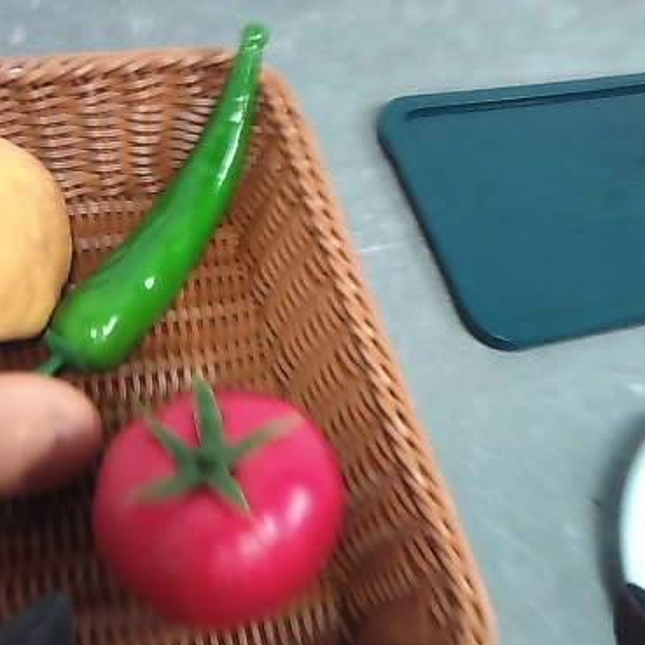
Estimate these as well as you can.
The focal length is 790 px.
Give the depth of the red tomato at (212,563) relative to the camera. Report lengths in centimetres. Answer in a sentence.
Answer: The depth at the red tomato at (212,563) is 23.8 cm.
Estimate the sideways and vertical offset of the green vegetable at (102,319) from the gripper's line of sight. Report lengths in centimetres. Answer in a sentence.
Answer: The end effector points straight at the green vegetable at (102,319) after shifting 9.6 cm left and 0.0 cm up.
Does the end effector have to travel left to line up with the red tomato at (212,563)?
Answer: yes
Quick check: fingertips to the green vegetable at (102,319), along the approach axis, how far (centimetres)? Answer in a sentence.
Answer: Along the tool axis, the green vegetable at (102,319) sits beyond the tool tip by 19.7 cm.
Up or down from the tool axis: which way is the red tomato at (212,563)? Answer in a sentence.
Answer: In the gripper's frame, the vertical direction toward the red tomato at (212,563) is down.
